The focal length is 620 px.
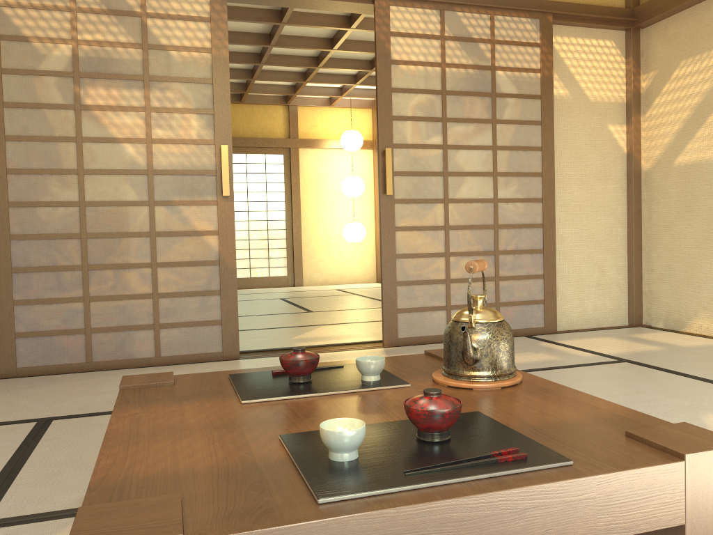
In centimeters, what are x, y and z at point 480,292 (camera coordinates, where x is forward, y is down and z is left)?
(426, 18, -86)

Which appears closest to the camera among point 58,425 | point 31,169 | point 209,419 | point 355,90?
point 209,419

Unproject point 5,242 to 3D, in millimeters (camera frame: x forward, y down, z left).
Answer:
(3378, -139, 1918)

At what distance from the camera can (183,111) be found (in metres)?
3.63

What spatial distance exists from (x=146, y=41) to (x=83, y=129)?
0.63 m

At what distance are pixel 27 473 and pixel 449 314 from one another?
282 centimetres

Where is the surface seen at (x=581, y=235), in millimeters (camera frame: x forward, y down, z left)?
(4600, -236, -1678)

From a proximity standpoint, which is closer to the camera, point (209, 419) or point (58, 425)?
point (209, 419)

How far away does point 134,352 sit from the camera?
360 cm

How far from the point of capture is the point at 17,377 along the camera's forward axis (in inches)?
133

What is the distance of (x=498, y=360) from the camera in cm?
145

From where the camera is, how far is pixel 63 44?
344 centimetres

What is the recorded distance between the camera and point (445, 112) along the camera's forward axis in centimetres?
413

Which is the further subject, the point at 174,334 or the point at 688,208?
the point at 688,208

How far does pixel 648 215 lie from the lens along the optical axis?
4.64 metres

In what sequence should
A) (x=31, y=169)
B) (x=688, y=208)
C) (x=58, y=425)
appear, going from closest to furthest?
(x=58, y=425), (x=31, y=169), (x=688, y=208)

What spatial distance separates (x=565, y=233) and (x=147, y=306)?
296cm

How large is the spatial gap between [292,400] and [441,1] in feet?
11.3

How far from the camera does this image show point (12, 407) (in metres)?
2.72

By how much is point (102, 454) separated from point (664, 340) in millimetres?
3775

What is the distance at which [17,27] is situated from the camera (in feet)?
11.1

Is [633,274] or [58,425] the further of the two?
[633,274]

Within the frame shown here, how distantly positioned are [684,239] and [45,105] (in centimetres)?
418
